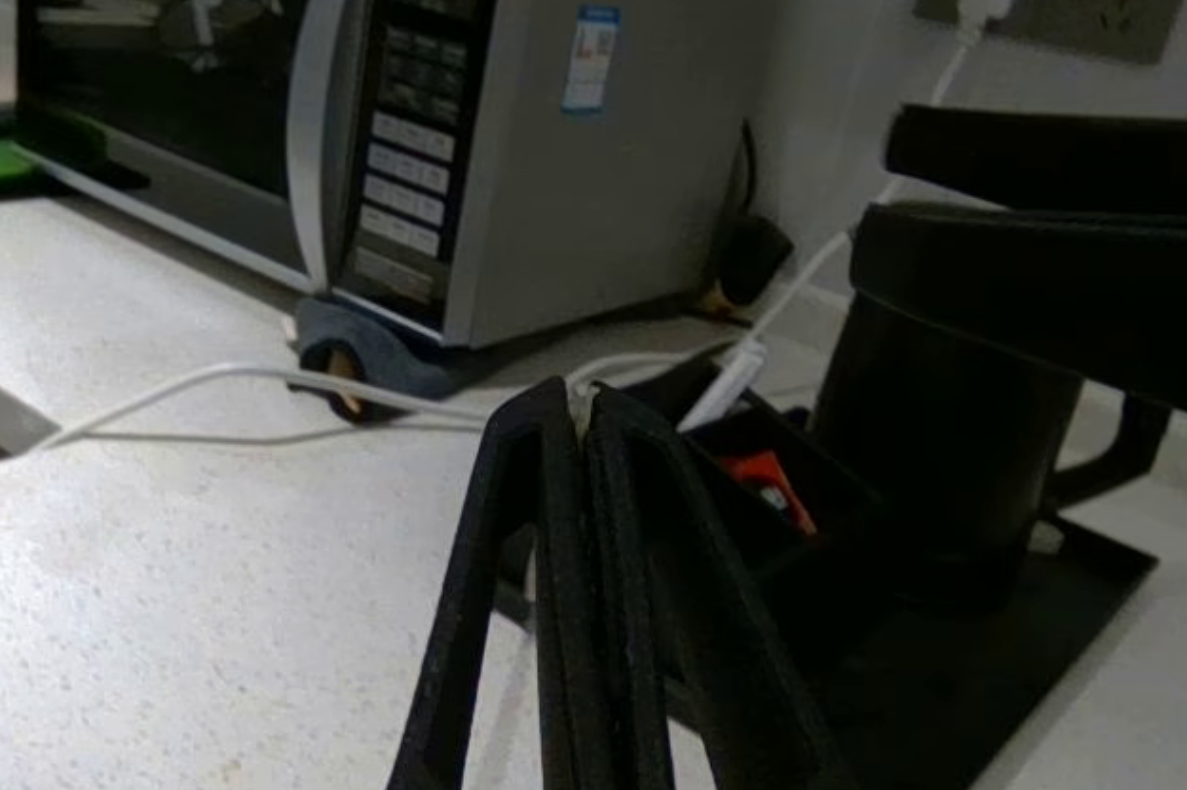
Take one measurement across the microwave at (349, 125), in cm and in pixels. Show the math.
Actual size ≈ 54.5 cm
Edges: (16, 66), (710, 189)
Size in the image = √((710 − 16)² + (189 − 66)²) = 705 px
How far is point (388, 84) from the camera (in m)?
0.743
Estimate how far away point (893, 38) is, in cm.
89.8
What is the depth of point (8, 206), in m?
0.975
